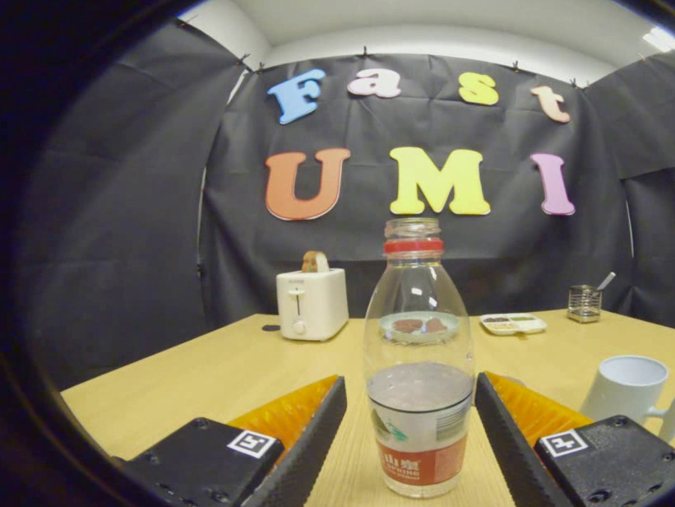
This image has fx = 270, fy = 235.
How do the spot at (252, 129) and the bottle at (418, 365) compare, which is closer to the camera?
The bottle at (418, 365)
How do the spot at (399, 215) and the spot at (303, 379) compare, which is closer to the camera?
The spot at (303, 379)
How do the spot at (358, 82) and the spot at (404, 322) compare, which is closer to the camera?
The spot at (404, 322)
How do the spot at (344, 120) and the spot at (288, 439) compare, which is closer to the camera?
The spot at (288, 439)
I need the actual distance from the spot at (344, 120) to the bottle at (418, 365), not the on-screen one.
43.2 inches
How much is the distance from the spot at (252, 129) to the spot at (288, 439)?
49.2 inches
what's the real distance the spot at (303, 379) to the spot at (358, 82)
50.4 inches
